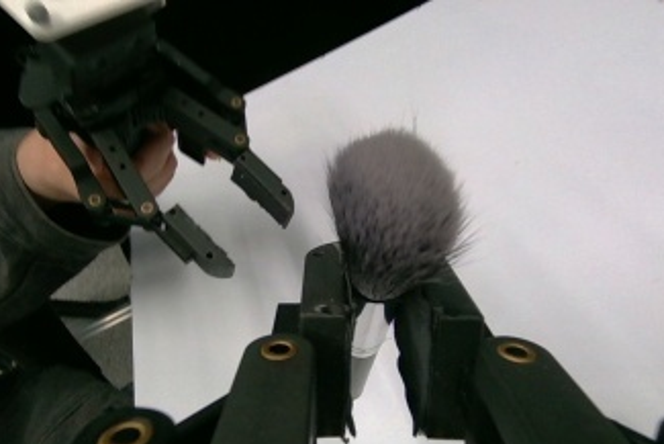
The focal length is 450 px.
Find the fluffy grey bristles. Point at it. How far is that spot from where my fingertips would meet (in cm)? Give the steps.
Where the fingertips would meet: at (361, 271), depth ≈ 11.2 cm
Fluffy grey bristles: at (393, 205), depth ≈ 7.8 cm
Ahead = object depth - fingertip depth = 7.8 - 11.2 = -3.4 cm
Right of the fingertips ≈ 0.3 cm
Down from the fingertips ≈ -1.4 cm
Total distance = √(ahead² + right² + down²) = √((-3.4)² + 0.3² + (-1.4)²) = 3.7 cm
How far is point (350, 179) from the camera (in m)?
0.082
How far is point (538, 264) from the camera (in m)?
0.253
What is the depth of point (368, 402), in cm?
23.5
